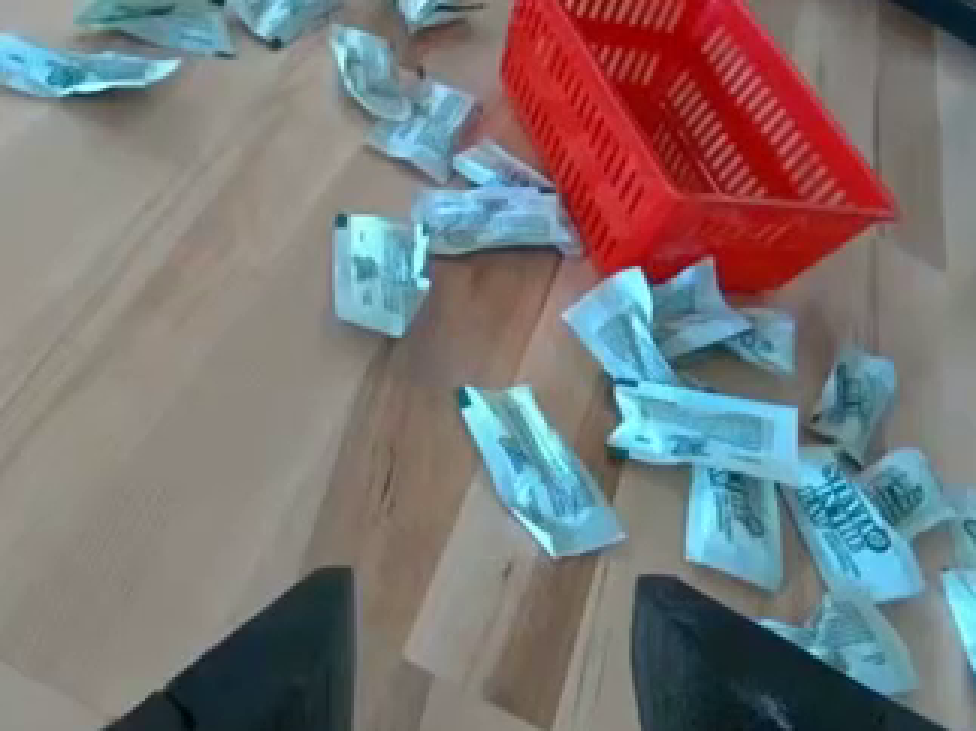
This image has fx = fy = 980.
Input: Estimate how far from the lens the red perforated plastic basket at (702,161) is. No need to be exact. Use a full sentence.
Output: The camera is separated from the red perforated plastic basket at (702,161) by 437 millimeters.
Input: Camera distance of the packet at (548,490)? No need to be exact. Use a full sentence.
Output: Judging by eye, the packet at (548,490) is 297 millimeters from the camera.
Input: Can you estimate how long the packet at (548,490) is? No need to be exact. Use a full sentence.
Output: The maximum extent of the packet at (548,490) is roughly 63 millimeters.
